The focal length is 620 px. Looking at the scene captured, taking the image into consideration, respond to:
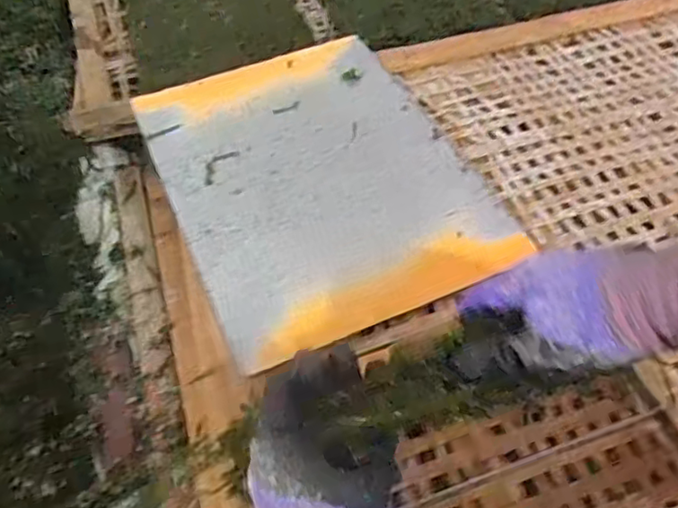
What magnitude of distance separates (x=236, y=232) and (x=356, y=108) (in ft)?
0.697

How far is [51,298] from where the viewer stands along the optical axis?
0.695 meters

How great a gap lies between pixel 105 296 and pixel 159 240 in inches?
3.45

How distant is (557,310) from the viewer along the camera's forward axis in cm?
32.0

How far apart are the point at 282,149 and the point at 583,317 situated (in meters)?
0.416

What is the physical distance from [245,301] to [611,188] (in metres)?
0.374

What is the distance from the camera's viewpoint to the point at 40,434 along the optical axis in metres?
0.584

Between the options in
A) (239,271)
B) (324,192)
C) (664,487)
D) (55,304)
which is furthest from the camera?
(55,304)

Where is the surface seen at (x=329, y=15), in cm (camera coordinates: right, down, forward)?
(-1.5, -36.5, 95.4)

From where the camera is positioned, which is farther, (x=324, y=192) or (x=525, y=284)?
(x=324, y=192)

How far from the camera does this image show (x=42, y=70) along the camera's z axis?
1028 millimetres

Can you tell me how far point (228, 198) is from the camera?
0.611m

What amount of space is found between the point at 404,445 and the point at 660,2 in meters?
0.746

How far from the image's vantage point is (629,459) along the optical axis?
17.47 inches

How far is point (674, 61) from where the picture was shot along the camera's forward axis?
757 millimetres

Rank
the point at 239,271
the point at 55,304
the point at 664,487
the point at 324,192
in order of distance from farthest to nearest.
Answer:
the point at 55,304 → the point at 324,192 → the point at 239,271 → the point at 664,487

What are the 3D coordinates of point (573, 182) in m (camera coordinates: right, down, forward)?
(0.233, -0.071, 0.623)

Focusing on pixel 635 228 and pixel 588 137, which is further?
pixel 588 137

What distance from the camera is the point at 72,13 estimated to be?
0.997 metres

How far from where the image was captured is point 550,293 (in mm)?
325

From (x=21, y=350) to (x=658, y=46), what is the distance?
0.814 metres

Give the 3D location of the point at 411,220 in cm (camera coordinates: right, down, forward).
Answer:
(6.8, -3.2, 58.6)

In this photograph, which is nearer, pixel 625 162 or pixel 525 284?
pixel 525 284
